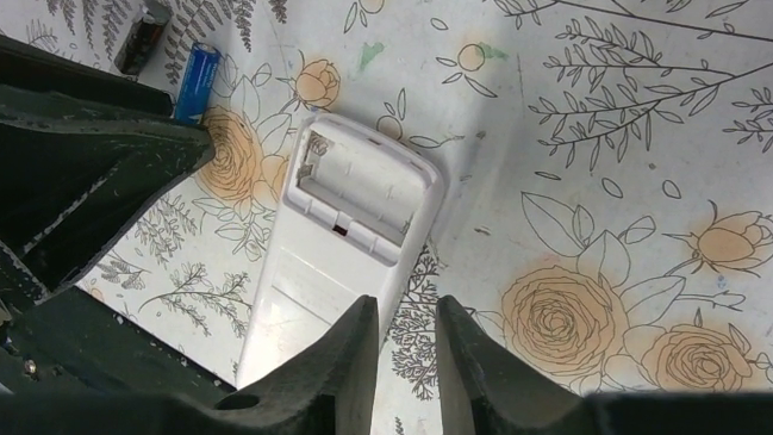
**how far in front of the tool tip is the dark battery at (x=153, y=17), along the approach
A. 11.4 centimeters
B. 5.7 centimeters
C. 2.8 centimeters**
A. 11.4 centimeters

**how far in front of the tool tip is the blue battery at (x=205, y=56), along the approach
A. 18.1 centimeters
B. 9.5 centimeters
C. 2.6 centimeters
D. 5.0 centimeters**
B. 9.5 centimeters

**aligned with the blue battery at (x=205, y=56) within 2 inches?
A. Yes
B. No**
B. No

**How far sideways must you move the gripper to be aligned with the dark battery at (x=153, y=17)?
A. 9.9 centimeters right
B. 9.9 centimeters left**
B. 9.9 centimeters left

